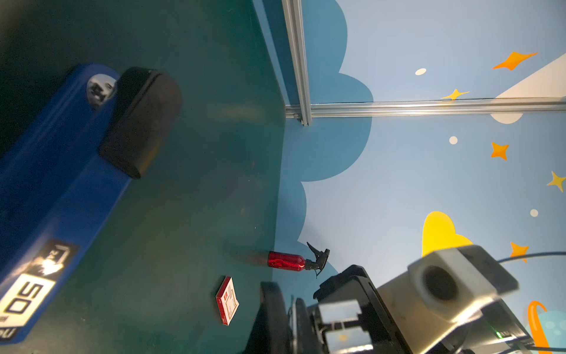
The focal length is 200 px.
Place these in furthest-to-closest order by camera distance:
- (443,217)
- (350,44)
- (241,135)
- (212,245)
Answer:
(443,217)
(350,44)
(241,135)
(212,245)

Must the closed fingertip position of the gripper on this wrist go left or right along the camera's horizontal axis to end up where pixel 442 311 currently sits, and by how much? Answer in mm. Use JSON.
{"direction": "right", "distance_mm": 103}

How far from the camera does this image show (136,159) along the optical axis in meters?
0.105

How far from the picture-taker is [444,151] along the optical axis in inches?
26.39

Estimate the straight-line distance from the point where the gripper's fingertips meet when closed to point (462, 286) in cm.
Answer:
10.9

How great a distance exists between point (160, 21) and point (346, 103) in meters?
0.617

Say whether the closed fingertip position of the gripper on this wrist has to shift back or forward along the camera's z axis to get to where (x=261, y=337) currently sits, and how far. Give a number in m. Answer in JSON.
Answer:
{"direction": "back", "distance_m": 0.024}

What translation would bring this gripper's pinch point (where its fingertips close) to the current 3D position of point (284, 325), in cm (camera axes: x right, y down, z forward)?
(0.3, -0.4, -1.8)

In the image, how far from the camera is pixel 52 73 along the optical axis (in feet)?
0.366

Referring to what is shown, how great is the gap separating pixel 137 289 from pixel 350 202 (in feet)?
2.135

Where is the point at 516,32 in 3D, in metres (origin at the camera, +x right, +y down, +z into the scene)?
(0.489, -0.311, 0.411)

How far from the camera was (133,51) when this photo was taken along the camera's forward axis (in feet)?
0.508

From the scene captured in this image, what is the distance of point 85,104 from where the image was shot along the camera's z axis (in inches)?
4.75

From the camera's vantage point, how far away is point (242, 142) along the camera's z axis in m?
0.363

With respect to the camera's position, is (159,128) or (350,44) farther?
(350,44)

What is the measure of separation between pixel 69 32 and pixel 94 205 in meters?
0.103

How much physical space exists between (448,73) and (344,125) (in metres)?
0.296

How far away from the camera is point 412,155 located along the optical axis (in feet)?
2.245

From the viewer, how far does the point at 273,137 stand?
1.939ft

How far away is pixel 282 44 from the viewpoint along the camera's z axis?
1.501ft

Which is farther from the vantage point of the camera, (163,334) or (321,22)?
(321,22)

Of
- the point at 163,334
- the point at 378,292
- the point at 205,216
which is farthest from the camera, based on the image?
the point at 205,216

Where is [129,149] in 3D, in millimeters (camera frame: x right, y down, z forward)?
(-77, -21, 102)

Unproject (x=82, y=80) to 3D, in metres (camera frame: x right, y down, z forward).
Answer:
(-0.118, -0.064, 0.119)

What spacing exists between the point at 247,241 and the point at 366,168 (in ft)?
1.650

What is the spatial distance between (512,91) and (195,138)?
873mm

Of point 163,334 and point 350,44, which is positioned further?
point 350,44
